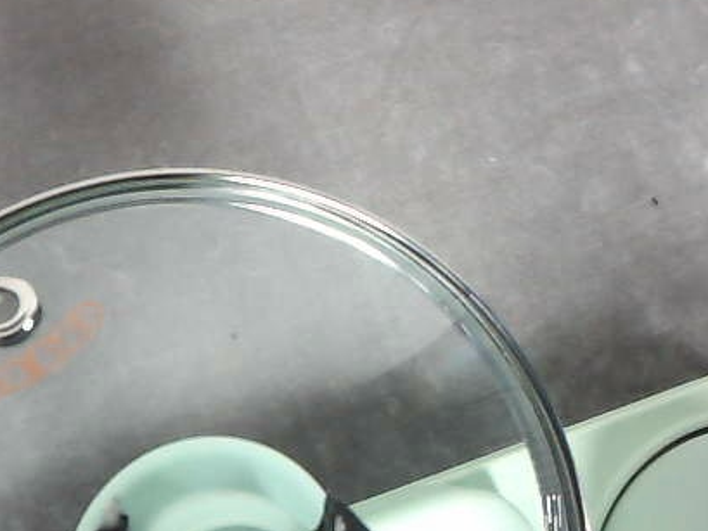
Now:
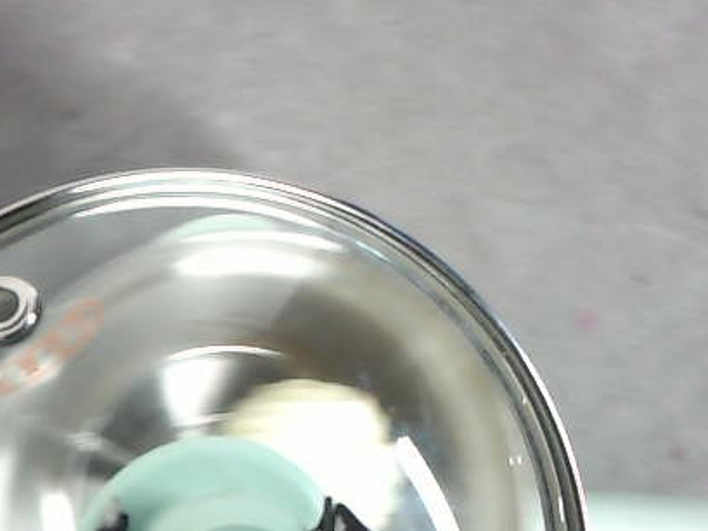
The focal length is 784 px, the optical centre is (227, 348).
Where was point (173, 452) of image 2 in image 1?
moved
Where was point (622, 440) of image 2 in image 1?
out of view
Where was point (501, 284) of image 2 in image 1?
out of view
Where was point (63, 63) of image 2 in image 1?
[668, 153]
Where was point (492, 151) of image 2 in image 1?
out of view
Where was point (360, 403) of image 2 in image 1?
out of view
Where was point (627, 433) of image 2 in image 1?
out of view
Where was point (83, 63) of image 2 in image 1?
[685, 160]
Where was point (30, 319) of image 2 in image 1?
moved
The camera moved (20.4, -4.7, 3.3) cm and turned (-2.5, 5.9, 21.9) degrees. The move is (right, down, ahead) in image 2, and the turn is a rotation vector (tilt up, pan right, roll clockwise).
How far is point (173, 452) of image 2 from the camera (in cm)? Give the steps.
Match in image 1: it moved, so can't triangulate
Depth by eye ≈ 12.3 cm
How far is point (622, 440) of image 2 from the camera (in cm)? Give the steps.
Match in image 1: out of view, so can't triangulate
Depth by eye ≈ 38.2 cm
